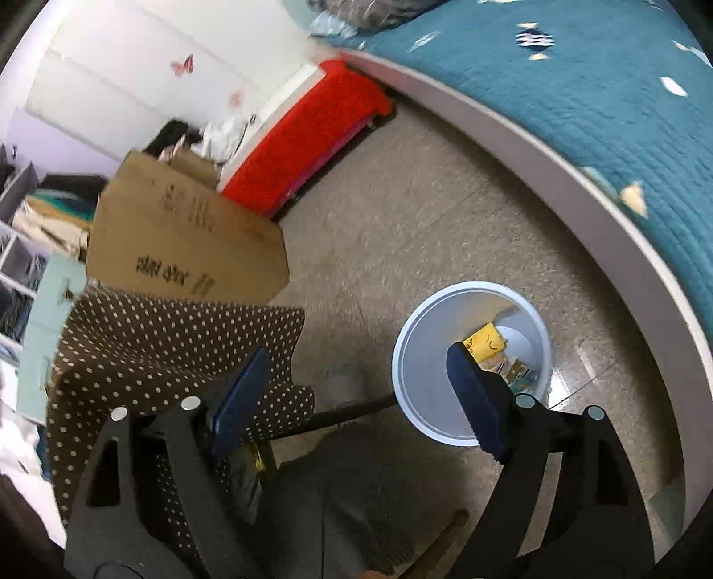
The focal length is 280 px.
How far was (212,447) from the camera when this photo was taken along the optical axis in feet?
0.178

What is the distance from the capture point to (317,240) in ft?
3.604

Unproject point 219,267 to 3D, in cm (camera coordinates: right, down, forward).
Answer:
(-52.8, -2.9, 95.4)

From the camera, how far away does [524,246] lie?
592 millimetres

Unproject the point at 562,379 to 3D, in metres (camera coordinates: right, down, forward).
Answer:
(0.441, 0.226, 0.441)

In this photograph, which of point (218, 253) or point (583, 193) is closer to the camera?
point (583, 193)

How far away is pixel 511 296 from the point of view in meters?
0.345

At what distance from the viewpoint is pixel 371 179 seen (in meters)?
1.021

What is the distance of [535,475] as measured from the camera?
4.3 centimetres

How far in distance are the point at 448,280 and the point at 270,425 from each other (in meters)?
0.577

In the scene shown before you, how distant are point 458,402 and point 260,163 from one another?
1.107 metres

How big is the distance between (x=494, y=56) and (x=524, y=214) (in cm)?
43.0

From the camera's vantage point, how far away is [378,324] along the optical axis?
0.795m

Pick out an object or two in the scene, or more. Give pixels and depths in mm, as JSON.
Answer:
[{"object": "yellow wrapper", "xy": [483, 343], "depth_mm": 539}, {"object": "cardboard box", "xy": [187, 249], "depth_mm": 844}, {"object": "pale blue trash bin", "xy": [414, 356], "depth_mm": 467}]

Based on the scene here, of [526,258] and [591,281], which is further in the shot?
[526,258]

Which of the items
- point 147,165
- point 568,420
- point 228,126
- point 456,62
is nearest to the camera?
point 568,420

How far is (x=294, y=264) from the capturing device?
3.743 feet

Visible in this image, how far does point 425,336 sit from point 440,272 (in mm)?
287
